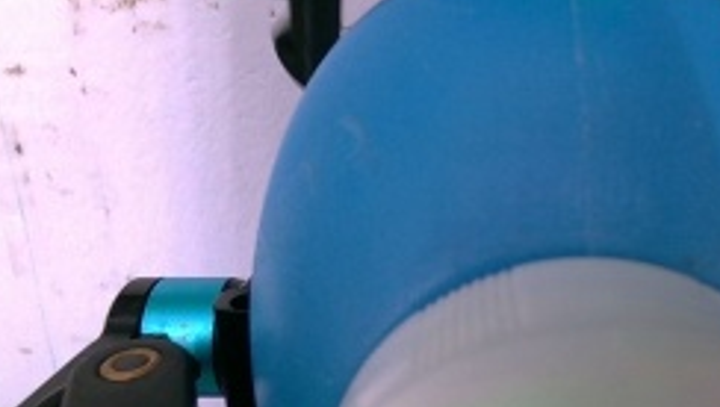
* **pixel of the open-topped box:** Not in view.
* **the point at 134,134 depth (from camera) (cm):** 28
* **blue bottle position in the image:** 553,204
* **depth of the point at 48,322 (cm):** 31
